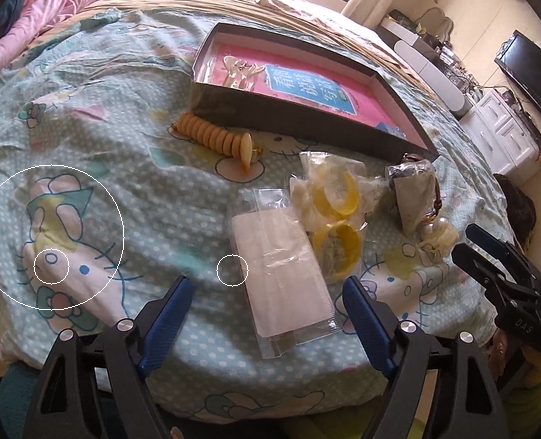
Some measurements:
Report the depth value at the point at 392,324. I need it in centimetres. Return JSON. {"result_cm": 7.2}
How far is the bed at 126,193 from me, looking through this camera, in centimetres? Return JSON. {"result_cm": 11.8}
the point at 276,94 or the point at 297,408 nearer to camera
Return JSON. {"result": "point at 297,408"}
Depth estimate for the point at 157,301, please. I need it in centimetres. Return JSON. {"result_cm": 8.2}
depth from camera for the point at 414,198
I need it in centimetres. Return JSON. {"result_cm": 16.2}
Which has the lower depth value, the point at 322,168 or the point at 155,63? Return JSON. {"result": "point at 322,168"}
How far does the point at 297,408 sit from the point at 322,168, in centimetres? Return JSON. {"result_cm": 16.8}
